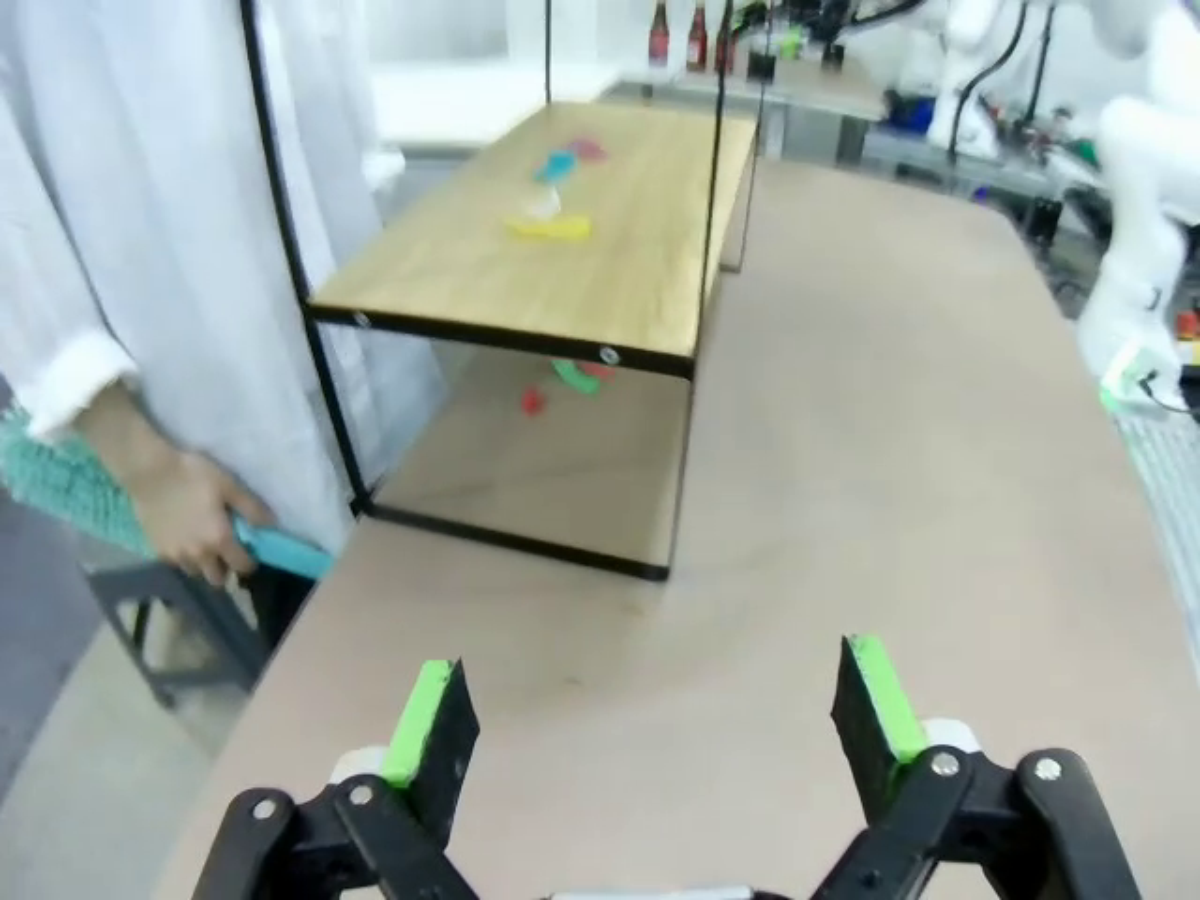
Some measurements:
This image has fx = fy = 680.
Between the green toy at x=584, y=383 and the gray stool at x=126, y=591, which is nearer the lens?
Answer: green toy
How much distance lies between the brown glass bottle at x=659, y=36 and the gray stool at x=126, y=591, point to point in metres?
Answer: 1.942
